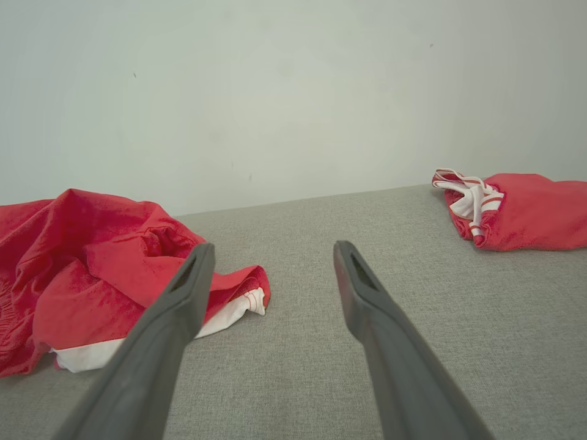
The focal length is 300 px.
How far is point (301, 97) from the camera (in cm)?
59.2
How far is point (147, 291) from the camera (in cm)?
24.0
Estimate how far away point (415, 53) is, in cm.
54.4
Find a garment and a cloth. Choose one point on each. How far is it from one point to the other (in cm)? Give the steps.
Garment: pixel (90, 249), depth ≈ 29.2 cm
Cloth: pixel (516, 211), depth ≈ 29.4 cm
Gap across the image ≈ 42.6 cm
Depth gap = 29.4 - 29.2 = 0.2 cm
Total distance = sqrt(gap across the image^2 + depth gap^2) = sqrt(42.6^2 + 0.2^2) = 42.6 cm
